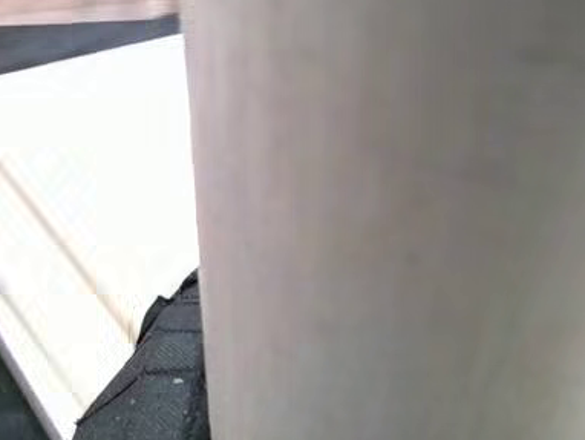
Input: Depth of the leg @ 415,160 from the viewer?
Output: Somewhere near 4.4 centimetres.
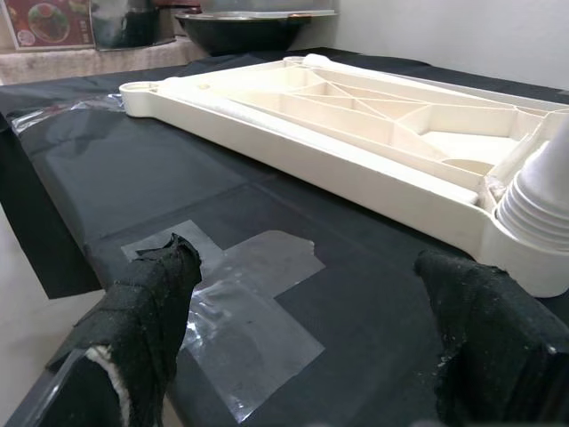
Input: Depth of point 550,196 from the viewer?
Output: Somewhere near 18.5 centimetres.
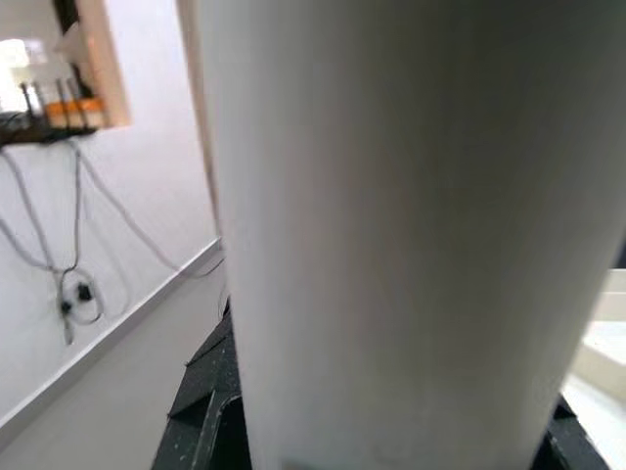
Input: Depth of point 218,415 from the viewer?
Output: Somewhere near 6.3 centimetres.
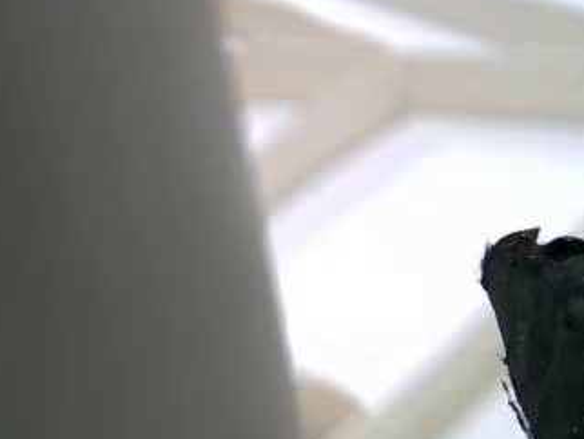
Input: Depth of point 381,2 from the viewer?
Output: Somewhere near 41.4 centimetres.
